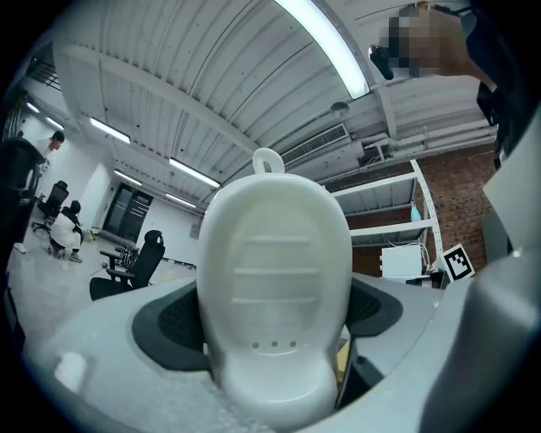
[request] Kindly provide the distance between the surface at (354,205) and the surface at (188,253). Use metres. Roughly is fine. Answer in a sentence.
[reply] A straight line from the surface at (354,205) to the surface at (188,253) would be 5.93 metres long.
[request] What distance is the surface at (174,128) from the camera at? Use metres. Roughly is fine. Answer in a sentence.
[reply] From where the picture was taken, the surface at (174,128) is about 1.70 metres away.
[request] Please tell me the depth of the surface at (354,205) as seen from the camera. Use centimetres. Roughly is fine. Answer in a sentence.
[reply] The camera sees the surface at (354,205) at a depth of 135 centimetres.
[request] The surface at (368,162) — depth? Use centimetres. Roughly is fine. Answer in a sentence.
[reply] Along the camera's viewing axis, the surface at (368,162) is 155 centimetres out.
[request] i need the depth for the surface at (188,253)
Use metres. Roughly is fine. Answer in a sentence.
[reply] The estimated depth of the surface at (188,253) from the camera is 4.71 metres.
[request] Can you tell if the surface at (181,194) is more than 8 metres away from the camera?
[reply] nope
